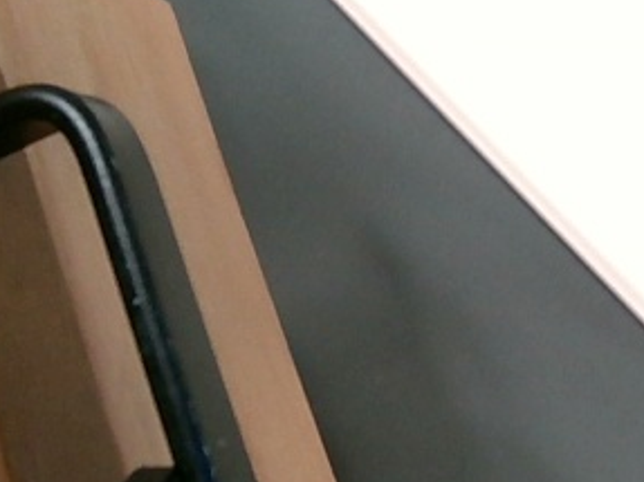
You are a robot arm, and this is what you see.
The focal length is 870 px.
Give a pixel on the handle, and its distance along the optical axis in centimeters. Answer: 149,297, 16.8 centimetres
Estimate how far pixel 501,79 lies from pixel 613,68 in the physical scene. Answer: 5.4 centimetres.
